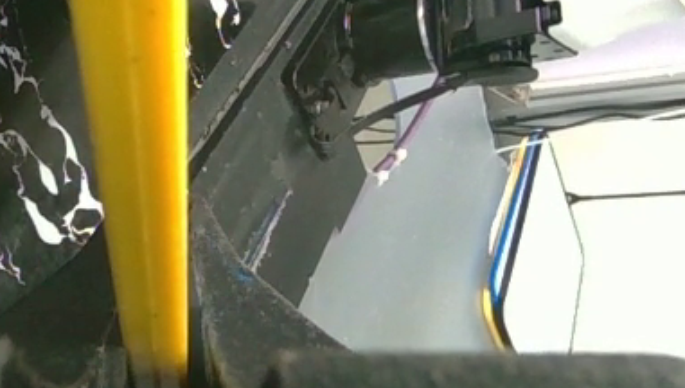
Looking through the camera, pixel (509, 81) is about 51.7 centimeters away.
In this image, the depth of pixel (338, 167) is roughly 54.1 centimeters.
When pixel (62, 327) and pixel (252, 83) are compared by distance to the camera, the closer is pixel (62, 327).
Pixel (257, 264) appears at a camera distance of 44.1 centimeters.
From the lens, pixel (2, 273) is about 27.9 centimeters away.
Pixel (617, 155) appears at a camera distance of 355.5 centimeters.
The distance separating pixel (617, 155) and pixel (338, 167) is roughly 322.0 centimeters.
The 3D distance between pixel (2, 273) and pixel (252, 83) comes to 21.2 centimeters.
